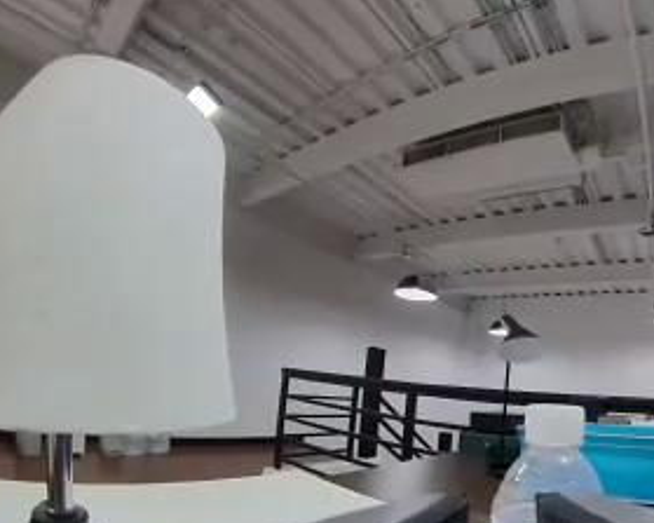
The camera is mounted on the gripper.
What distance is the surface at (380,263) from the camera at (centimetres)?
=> Roughly 516.6 cm.
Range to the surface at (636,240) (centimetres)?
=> It's roughly 297.4 cm from the lens.
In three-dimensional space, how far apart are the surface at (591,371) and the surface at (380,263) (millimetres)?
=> Roughly 3428 mm.
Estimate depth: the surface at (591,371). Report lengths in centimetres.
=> It's about 365.3 cm away.
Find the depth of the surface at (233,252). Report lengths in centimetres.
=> It's roughly 395.9 cm from the lens.
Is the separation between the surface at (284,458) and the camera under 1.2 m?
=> no
